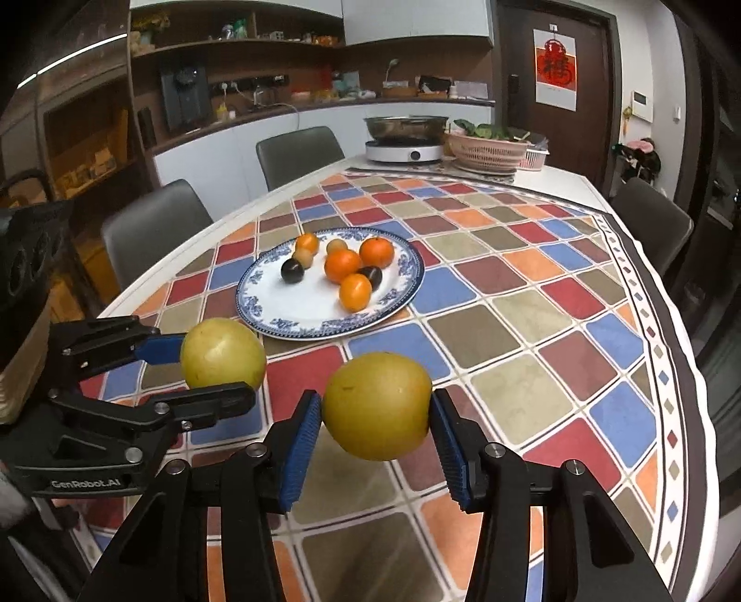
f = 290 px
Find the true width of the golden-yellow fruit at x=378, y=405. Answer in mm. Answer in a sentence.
The estimated width of the golden-yellow fruit at x=378, y=405 is 42mm.
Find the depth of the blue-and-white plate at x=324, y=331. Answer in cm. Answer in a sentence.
In camera coordinates, the blue-and-white plate at x=324, y=331 has a depth of 24.6cm.
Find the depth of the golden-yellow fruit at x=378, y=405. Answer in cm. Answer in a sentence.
The depth of the golden-yellow fruit at x=378, y=405 is 10.1cm.
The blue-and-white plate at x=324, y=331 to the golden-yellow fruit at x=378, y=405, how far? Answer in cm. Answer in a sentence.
The segment joining the blue-and-white plate at x=324, y=331 and the golden-yellow fruit at x=378, y=405 has a length of 15.3cm.
